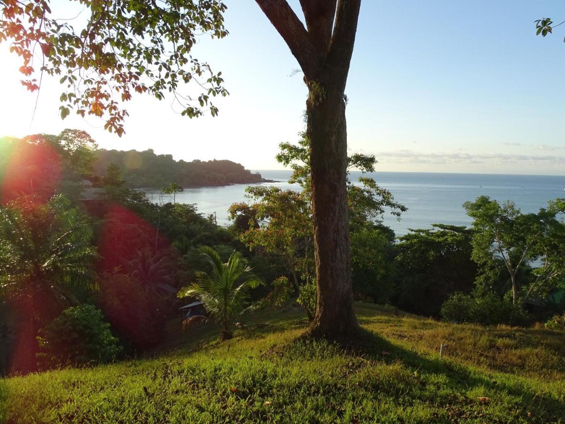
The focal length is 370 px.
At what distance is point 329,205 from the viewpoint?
5582 mm

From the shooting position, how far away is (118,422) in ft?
11.5

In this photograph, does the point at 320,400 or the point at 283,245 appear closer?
the point at 320,400

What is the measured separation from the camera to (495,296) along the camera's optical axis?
53.4 ft

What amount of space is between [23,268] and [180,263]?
14.1 m

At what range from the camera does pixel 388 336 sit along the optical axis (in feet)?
27.0

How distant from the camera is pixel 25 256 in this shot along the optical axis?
12.5m

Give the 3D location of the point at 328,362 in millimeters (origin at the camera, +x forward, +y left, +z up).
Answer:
(5052, -625, -2062)

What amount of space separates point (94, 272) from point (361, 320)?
32.6ft

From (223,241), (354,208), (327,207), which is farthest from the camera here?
(223,241)

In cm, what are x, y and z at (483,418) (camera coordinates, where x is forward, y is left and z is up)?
(374, -204, -209)

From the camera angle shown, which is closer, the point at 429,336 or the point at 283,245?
the point at 429,336

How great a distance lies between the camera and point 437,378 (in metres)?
4.75

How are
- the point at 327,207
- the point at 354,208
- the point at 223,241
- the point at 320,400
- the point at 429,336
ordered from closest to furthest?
the point at 320,400
the point at 327,207
the point at 429,336
the point at 354,208
the point at 223,241

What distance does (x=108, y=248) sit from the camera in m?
25.7

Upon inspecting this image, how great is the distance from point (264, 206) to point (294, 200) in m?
0.91

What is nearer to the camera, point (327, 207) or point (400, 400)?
point (400, 400)

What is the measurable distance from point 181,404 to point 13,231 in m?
11.9

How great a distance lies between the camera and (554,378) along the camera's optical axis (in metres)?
6.10

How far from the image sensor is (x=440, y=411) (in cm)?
383

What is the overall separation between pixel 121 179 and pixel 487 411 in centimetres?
4252

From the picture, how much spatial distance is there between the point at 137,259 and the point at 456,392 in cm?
2534

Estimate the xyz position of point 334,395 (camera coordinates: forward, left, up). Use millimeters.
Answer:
(4064, -576, -2024)
